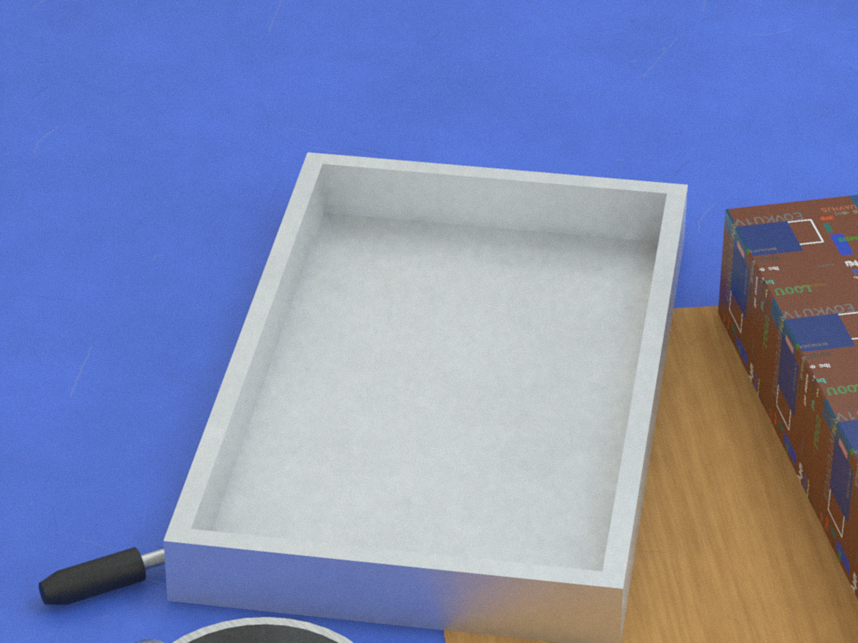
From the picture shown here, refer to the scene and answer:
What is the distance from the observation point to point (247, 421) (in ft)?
3.492

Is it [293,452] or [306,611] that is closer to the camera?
[306,611]

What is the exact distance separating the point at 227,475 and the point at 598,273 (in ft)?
0.654

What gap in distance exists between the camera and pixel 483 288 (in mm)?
1144

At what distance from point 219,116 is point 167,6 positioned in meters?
0.105

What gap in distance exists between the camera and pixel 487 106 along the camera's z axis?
1.268 meters

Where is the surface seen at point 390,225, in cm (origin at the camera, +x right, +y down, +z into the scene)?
(-1.6, -4.0, 118.1)

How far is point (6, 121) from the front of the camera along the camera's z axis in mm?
1257

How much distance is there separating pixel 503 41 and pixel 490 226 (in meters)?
0.164

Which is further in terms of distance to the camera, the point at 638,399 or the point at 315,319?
the point at 315,319

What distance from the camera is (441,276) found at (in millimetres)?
1151

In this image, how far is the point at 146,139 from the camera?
1245mm

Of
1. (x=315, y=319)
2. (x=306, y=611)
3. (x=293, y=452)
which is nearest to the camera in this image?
(x=306, y=611)

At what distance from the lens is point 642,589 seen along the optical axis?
0.996m

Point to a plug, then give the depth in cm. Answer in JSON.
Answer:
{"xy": [98, 576], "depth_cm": 98.8}

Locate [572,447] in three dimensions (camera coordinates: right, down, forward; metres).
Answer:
(0.053, 0.047, 1.058)

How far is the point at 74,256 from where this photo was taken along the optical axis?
1.169 metres

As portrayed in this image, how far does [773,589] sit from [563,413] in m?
0.121
